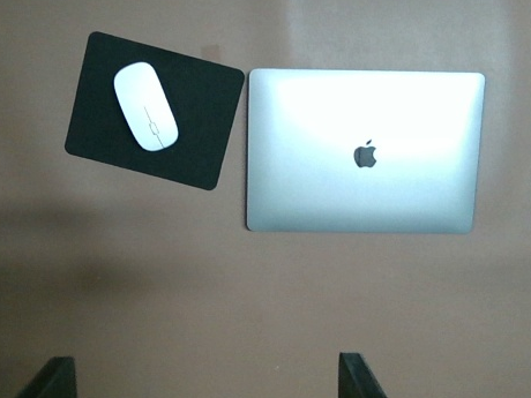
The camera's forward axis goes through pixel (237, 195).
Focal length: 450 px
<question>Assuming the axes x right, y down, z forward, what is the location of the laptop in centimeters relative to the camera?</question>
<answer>(15.4, -5.8, 58.3)</answer>
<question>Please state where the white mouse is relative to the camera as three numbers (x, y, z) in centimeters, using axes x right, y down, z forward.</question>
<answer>(-12.3, -12.6, 56.4)</answer>
